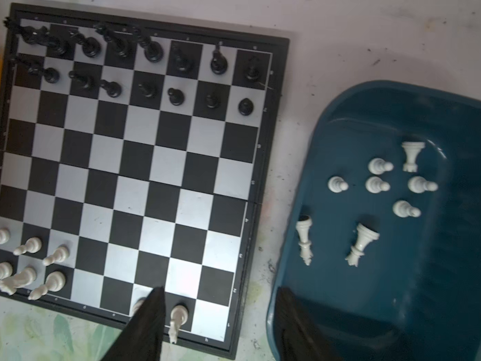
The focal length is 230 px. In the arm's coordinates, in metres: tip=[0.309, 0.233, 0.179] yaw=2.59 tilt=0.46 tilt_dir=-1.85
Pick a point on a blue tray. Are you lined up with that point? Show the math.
Blue tray: at (396, 92)
Going straight down, the gripper lands at: (236, 215)
Gap right in the picture ≈ 0.133 m
Gap up in the picture ≈ 0.106 m
Picture right, in the arm's axes = (cos(yaw), sin(yaw)) = (cos(2.59), sin(2.59)) = (-0.852, 0.524)
Picture up, in the arm's axes = (-sin(yaw), cos(yaw)) = (-0.524, -0.852)
Move = gap right * picture right + gap up * picture up = 0.133 * (-0.852, 0.524) + 0.106 * (-0.524, -0.852) = (-0.169, -0.021) m
Target = tip + move = (0.309, 0.233) + (-0.169, -0.021) = (0.140, 0.212) m
Length of the move = sqrt((-0.169)^2 + (-0.021)^2) = 0.170 m
Lined up (within 0.02 m)? 0.170 >= 0.02, so no
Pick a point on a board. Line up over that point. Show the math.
Board: at (128, 163)
Going straight down, the gripper lands at: (236, 215)
Gap right in the picture ≈ -0.118 m
Gap up in the picture ≈ 0.052 m
Picture right, in the arm's axes = (cos(yaw), sin(yaw)) = (cos(2.59), sin(2.59)) = (-0.852, 0.524)
Picture up, in the arm's axes = (-sin(yaw), cos(yaw)) = (-0.524, -0.852)
Move = gap right * picture right + gap up * picture up = -0.118 * (-0.852, 0.524) + 0.052 * (-0.524, -0.852) = (0.073, -0.106) m
Target = tip + move = (0.309, 0.233) + (0.073, -0.106) = (0.382, 0.127) m
Length of the move = sqrt(0.073^2 + (-0.106)^2) = 0.129 m
Already lined up (within 0.02 m)? 0.129 >= 0.02, so no
